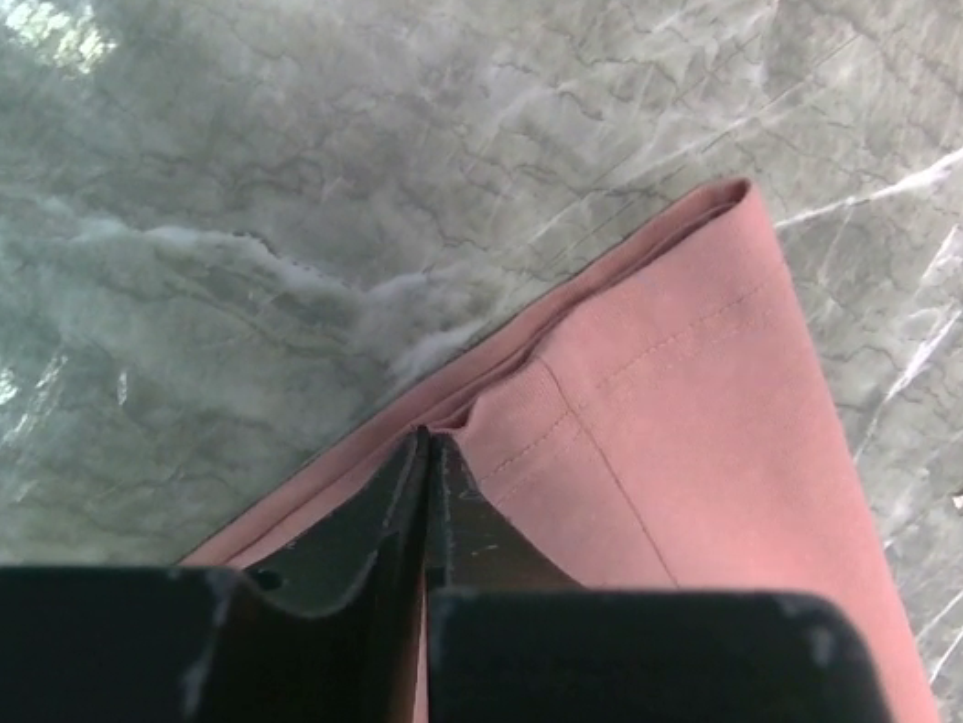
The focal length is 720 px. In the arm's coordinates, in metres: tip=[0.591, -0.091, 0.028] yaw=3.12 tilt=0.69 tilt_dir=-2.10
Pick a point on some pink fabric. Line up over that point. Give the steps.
Pink fabric: pixel (647, 420)
Going straight down, the gripper lands at: (419, 438)
Error right in the image ~ 0.057 m
Error up in the image ~ -0.003 m
Image right, in the arm's axes = (cos(yaw), sin(yaw)) = (cos(3.12), sin(3.12)) = (-1.000, 0.022)
Image up, in the arm's axes = (-sin(yaw), cos(yaw)) = (-0.022, -1.000)
Move = error right * image right + error up * image up = 0.057 * (-1.000, 0.022) + (-0.003) * (-0.022, -1.000) = (-0.057, 0.004) m
Goal = tip + move = (0.591, -0.091) + (-0.057, 0.004) = (0.534, -0.087) m
Length of the move = sqrt((-0.057)**2 + 0.004**2) = 0.057 m
Lined up before the move (within 0.02 m)? 0.057 >= 0.02, so no
